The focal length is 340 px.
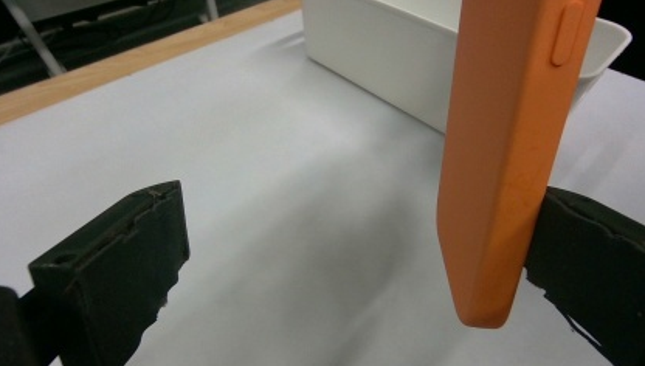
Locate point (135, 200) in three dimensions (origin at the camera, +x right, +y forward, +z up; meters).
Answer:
(-0.042, 0.075, -0.004)

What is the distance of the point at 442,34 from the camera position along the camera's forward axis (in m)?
0.25

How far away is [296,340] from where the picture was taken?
197 millimetres

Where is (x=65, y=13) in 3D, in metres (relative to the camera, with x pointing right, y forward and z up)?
(-1.044, 1.355, 0.691)

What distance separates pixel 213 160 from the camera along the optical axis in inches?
11.40

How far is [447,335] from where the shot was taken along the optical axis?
19.9 centimetres

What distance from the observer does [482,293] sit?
88 mm

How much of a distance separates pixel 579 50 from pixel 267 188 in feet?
0.75

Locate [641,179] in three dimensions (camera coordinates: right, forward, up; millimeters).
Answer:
(263, 277, 3)

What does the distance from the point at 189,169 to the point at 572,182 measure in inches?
12.50

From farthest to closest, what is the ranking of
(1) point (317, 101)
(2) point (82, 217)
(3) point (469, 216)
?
(1) point (317, 101), (2) point (82, 217), (3) point (469, 216)

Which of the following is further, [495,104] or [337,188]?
[337,188]

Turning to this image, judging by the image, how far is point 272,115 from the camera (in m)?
0.33

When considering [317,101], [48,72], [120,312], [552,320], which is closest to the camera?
[120,312]

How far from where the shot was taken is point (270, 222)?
250 millimetres

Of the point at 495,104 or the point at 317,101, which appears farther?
the point at 317,101

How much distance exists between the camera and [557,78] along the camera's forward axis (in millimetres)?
67

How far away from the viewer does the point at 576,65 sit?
66mm

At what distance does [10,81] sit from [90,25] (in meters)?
0.52

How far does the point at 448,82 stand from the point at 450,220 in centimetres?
19.1

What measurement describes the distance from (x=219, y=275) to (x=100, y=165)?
158 millimetres

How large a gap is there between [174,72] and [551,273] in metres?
0.40
